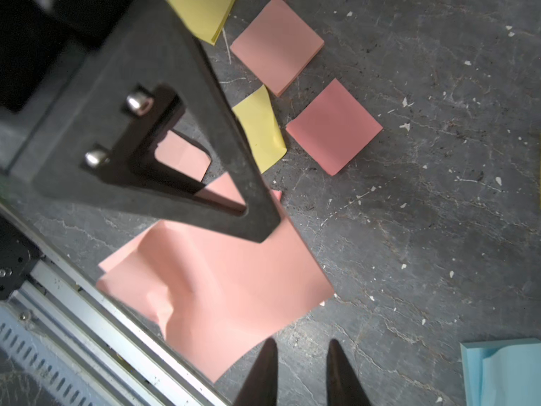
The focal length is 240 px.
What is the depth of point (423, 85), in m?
0.262
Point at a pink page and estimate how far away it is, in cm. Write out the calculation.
Position in the image: (334, 127)
Opposite edges: (308, 152), (359, 103)
Apparent span = √((359 - 308)² + (152 - 103)²) = 71 px
True span ≈ 7.6 cm
Distance = focal length · true span / apparent span = 240 · 7.6 / 71 = 25.7 cm
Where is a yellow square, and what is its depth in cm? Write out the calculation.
Position in the image: (254, 111)
Opposite edges: (248, 96), (277, 161)
Apparent span = √((277 - 248)² + (161 - 96)²) = 71 px
True span ≈ 7.7 cm
Distance = focal length · true span / apparent span = 240 · 7.7 / 71 = 26.0 cm
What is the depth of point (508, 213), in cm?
25.7
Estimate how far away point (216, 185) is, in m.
0.095
